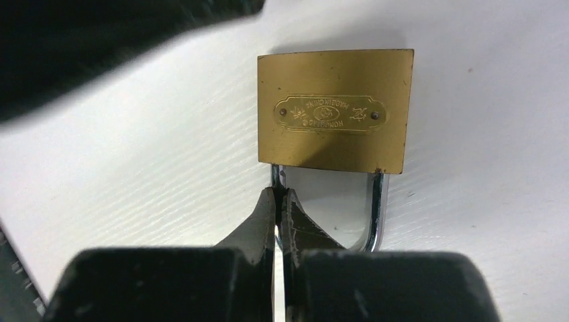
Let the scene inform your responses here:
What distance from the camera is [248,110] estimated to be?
5.91 inches

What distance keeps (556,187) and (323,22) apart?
0.396 ft

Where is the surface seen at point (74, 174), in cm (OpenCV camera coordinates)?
(-14.0, 0.8, 19.4)

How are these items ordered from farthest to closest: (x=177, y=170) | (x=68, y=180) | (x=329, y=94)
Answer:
(x=68, y=180) → (x=177, y=170) → (x=329, y=94)

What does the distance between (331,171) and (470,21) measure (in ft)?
0.279

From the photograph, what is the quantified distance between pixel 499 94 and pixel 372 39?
2.24 inches

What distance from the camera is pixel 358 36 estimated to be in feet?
0.423

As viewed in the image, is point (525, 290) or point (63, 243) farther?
point (63, 243)

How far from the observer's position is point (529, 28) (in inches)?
4.39

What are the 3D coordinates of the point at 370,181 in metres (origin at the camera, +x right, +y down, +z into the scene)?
(0.042, 0.009, 0.139)

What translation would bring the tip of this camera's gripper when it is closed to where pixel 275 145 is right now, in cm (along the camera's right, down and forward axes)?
(-0.2, -2.4, -1.9)

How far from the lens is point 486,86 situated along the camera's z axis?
0.389 feet

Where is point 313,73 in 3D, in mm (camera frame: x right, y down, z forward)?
(12, -36, 118)

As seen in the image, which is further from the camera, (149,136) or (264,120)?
(149,136)

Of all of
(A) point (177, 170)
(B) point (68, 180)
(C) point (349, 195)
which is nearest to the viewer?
(C) point (349, 195)

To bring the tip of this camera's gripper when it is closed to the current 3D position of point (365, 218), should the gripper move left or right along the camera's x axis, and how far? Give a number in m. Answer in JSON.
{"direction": "right", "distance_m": 0.042}

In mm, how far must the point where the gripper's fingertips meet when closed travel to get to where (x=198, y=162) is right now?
51

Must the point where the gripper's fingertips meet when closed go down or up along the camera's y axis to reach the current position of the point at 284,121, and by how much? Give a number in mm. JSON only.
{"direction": "up", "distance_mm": 35}

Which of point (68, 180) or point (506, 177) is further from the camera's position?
point (68, 180)

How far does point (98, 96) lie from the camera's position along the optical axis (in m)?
0.176

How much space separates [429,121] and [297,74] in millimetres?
62

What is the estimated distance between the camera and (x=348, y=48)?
0.131 metres

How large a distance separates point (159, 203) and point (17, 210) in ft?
0.430

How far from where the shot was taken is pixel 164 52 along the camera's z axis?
0.158 m

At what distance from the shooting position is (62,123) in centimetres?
18.9

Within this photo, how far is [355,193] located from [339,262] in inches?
4.43

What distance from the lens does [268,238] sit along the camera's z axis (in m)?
0.086
